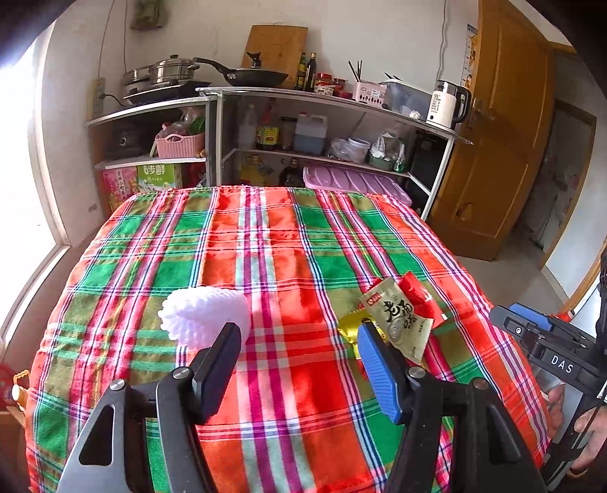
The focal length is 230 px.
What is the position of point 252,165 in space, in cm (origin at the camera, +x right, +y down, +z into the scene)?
(-26.7, -54.8, 118.4)

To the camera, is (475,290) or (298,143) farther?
(298,143)

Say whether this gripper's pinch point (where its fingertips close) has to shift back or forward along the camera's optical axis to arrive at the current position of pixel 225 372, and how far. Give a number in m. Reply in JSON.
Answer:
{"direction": "back", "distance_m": 0.042}

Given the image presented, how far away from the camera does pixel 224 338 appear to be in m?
0.100

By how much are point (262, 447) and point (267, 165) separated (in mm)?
1282

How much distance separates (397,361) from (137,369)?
19.0 centimetres

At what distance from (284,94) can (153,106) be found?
53.1 cm

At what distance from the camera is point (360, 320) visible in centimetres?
18.5

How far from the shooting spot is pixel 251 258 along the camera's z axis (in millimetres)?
266

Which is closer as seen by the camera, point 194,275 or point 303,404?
point 303,404

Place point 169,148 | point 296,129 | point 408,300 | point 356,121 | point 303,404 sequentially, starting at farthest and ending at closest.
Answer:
point 356,121
point 296,129
point 169,148
point 408,300
point 303,404

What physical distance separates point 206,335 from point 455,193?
4.452 ft

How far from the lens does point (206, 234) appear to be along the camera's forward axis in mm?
289

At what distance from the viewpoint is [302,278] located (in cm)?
25.2

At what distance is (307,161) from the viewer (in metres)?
1.172

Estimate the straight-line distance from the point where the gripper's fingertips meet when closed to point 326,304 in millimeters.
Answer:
104

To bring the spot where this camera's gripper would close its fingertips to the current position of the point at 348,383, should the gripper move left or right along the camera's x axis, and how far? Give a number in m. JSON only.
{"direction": "right", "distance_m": 0.039}

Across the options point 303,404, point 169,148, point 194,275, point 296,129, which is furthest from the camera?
point 296,129

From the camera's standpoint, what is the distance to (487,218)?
3.682 feet

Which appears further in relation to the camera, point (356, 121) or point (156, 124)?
point (356, 121)

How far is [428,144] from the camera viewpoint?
1082 mm

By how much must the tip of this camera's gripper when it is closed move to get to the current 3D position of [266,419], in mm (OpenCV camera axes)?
(-24, 75, 9)

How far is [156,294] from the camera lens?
0.674 ft

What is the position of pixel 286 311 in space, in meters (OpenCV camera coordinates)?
(-0.013, 0.044, 0.215)

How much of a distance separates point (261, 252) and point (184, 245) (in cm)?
10.0

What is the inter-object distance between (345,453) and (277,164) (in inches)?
50.73

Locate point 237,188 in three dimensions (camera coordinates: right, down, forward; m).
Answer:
(-0.113, -0.137, 0.390)
